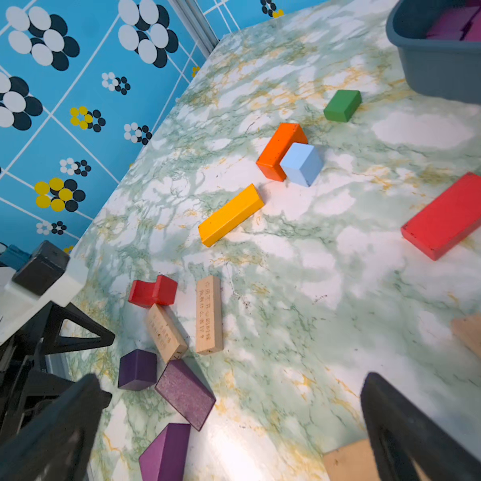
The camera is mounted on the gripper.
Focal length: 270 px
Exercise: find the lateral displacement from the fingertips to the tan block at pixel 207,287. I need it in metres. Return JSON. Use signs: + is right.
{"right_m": -0.019}
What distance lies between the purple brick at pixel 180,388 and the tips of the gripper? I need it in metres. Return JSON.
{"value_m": 0.186}
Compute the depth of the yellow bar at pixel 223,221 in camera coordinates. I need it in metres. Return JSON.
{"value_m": 0.327}
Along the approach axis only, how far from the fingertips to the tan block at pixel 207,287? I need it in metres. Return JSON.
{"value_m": 0.176}
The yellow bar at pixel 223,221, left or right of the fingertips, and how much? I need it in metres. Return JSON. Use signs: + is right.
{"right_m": -0.002}
